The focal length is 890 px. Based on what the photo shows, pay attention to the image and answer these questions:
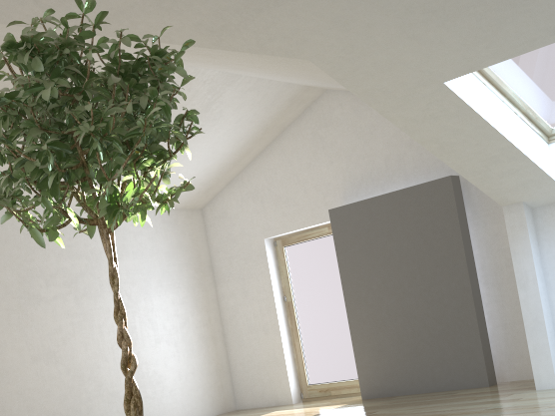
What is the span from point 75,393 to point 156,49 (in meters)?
7.68

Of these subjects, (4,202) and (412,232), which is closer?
(4,202)

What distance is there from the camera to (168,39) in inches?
246

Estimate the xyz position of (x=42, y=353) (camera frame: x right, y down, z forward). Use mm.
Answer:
(-2595, 1600, 9589)

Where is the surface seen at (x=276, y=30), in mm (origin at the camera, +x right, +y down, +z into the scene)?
(-13, -1173, 6087)

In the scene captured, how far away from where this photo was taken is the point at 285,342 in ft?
37.0

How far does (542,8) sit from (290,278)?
6.26m

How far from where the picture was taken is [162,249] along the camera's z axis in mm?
11360

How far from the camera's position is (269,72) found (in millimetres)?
8524

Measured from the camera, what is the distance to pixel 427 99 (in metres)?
6.73

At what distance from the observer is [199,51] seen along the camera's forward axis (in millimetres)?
6722

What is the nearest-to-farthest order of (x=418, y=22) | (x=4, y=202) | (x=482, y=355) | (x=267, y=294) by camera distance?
1. (x=4, y=202)
2. (x=418, y=22)
3. (x=482, y=355)
4. (x=267, y=294)

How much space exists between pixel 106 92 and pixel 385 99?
14.4 ft

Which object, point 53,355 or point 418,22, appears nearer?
point 418,22

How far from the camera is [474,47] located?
20.1ft

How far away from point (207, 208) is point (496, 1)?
689 centimetres

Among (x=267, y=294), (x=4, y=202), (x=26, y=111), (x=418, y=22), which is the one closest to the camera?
(x=26, y=111)

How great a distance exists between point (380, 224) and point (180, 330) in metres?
3.06

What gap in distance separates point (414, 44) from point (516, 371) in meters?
4.49

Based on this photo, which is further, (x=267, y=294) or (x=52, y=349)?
(x=267, y=294)

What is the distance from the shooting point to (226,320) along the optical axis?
11.8 meters

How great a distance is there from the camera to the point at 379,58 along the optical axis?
631 cm

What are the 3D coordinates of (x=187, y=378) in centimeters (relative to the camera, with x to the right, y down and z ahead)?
(-116, 218, 1116)
